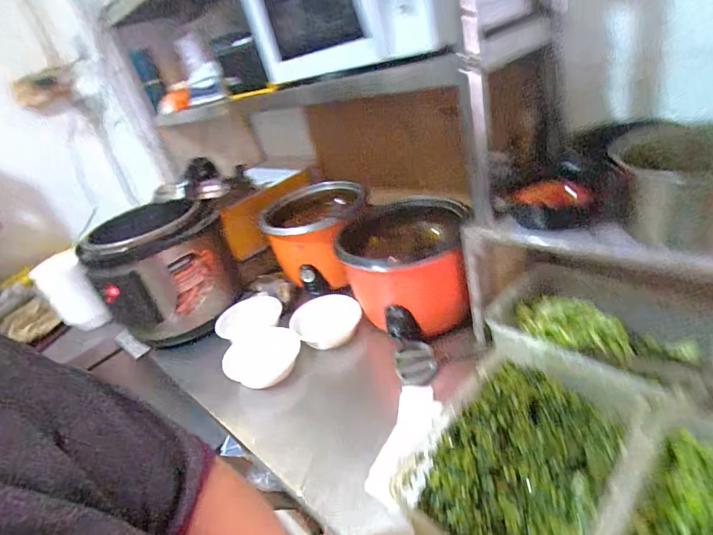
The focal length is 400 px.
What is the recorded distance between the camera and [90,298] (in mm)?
1057

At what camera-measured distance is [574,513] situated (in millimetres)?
450

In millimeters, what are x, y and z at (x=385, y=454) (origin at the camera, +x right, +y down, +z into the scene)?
(46, 300, 643)

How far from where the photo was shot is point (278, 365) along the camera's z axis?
2.783 feet

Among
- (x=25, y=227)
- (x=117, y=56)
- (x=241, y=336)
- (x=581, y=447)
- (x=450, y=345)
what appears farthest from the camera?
(x=25, y=227)

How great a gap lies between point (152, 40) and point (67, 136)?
557 millimetres

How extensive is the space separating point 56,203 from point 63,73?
43.9cm

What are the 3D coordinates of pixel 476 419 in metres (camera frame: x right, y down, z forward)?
(0.166, 0.212, 0.556)

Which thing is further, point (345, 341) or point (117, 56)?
point (117, 56)

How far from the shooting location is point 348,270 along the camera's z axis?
0.982 m

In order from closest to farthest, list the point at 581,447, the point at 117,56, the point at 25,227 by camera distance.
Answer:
the point at 581,447 < the point at 117,56 < the point at 25,227

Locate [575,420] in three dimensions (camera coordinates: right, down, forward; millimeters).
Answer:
(300, 210, 550)

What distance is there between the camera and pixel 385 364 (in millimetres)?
791

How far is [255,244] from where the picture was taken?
1300mm

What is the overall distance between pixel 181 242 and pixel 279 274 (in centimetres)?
34.9

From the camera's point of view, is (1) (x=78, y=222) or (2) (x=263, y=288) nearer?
(2) (x=263, y=288)

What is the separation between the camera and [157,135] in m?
1.318

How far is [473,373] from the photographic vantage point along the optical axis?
630mm

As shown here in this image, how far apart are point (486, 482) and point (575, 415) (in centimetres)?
16.3

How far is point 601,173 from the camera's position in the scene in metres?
0.570

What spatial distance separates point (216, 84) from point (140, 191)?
2.127ft

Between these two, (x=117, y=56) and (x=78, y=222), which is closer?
(x=117, y=56)

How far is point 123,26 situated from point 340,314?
3.302ft
